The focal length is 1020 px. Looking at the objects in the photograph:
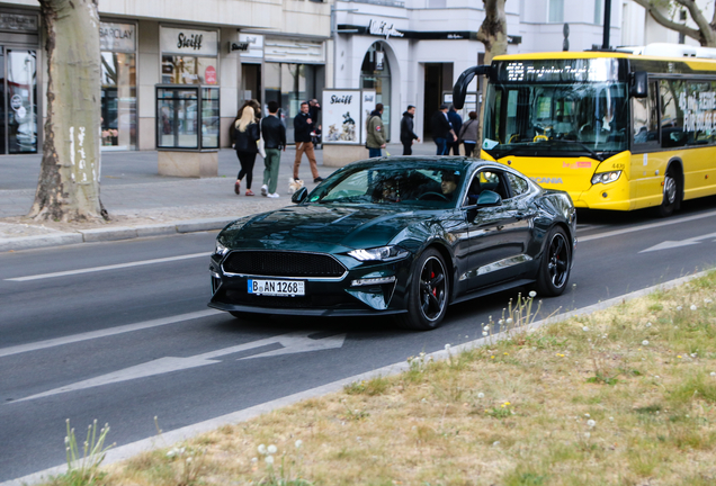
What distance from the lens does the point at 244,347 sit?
24.8 ft

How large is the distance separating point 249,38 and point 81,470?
32751 mm

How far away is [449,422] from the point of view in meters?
5.19

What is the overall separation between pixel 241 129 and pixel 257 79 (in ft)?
56.5

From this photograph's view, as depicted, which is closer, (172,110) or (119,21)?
(172,110)

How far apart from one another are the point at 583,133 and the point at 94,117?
7.78 meters

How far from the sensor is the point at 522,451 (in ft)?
15.3

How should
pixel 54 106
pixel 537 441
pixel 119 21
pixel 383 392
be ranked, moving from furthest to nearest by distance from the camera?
pixel 119 21
pixel 54 106
pixel 383 392
pixel 537 441

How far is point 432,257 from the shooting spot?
26.6 ft

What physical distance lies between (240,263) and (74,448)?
335 cm

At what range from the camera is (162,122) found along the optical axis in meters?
23.2

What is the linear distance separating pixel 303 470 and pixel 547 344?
313cm

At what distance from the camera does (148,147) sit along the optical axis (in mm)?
32031

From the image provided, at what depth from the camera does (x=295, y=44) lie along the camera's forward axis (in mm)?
38156

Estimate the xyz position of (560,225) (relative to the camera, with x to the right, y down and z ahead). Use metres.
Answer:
(2.01, -0.17, 10.18)

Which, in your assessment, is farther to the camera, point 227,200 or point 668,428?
point 227,200

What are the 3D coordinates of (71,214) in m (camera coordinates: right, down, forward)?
(-4.16, -0.42, 14.88)

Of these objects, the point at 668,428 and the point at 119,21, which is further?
the point at 119,21

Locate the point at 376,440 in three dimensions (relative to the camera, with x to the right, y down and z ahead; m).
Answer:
(0.09, 0.94, 4.84)

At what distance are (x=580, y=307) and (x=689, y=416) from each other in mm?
4189

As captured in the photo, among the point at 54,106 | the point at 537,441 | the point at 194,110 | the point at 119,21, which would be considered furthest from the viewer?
the point at 119,21

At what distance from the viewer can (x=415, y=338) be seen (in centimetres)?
790

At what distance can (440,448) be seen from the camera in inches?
186
